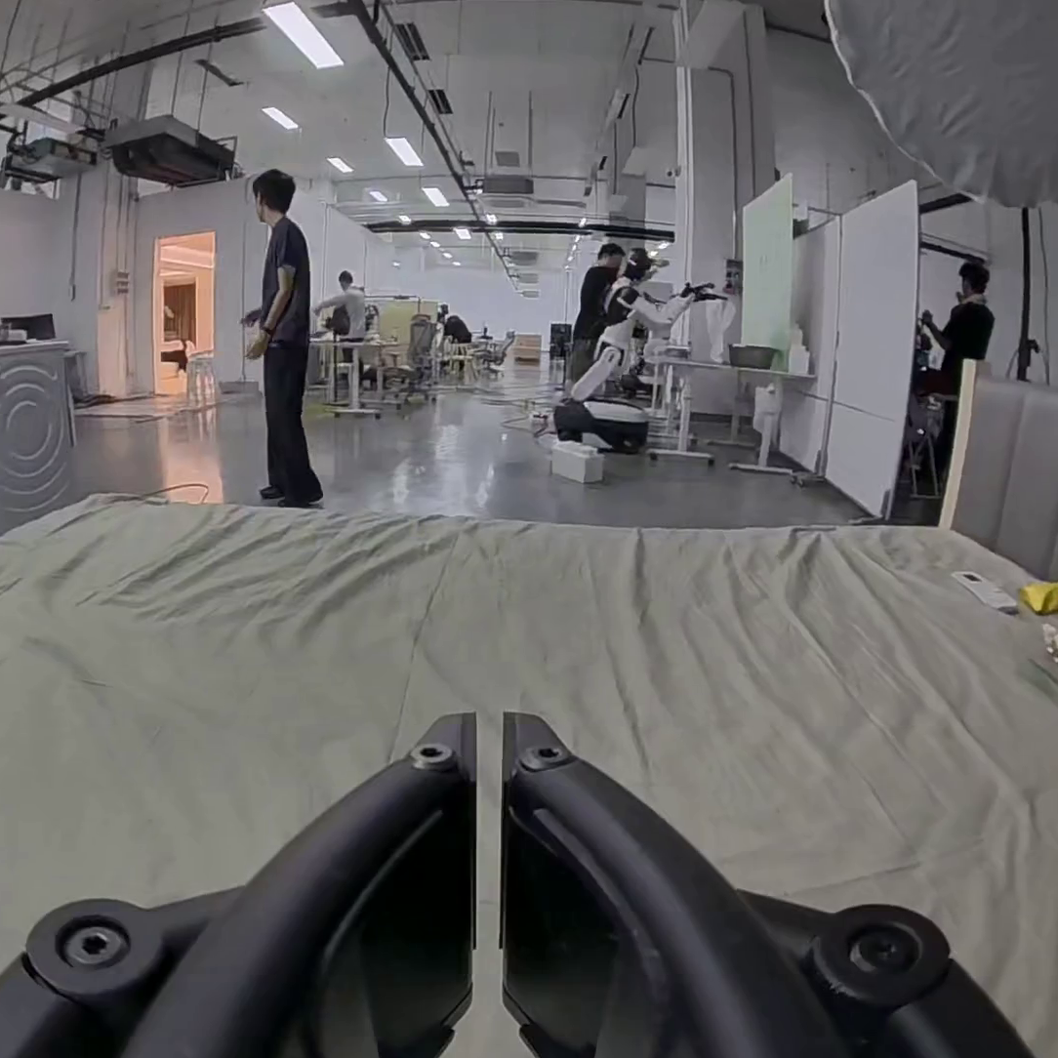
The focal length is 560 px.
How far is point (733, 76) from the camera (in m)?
4.844
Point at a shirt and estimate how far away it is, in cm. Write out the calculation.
Pixel: (600, 279)
Opposite edges: (583, 340), (603, 265)
Apparent span = sqrt((603 - 583)^2 + (340 - 265)^2) = 78 px
Actual span ≈ 61.0 cm
Distance = focal length * actual span / apparent span = 560 * 61.0 / 78 = 437.9 cm
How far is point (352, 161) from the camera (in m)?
6.959
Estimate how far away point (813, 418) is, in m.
3.414
